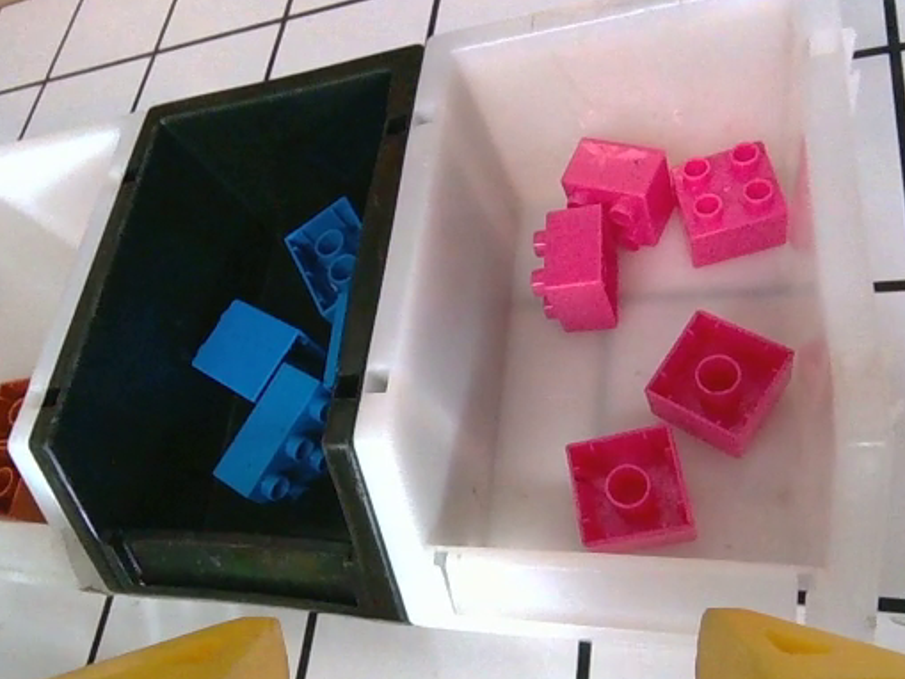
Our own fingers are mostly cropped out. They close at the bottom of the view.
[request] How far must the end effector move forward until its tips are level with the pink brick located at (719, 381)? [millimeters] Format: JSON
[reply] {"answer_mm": 125}
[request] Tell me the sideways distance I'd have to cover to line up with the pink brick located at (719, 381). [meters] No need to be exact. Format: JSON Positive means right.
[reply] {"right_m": 0.07}
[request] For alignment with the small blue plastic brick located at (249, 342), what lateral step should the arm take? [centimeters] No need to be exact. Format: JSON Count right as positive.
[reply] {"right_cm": -9}
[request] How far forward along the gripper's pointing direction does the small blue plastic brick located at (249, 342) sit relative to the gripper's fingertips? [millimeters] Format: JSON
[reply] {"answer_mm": 180}
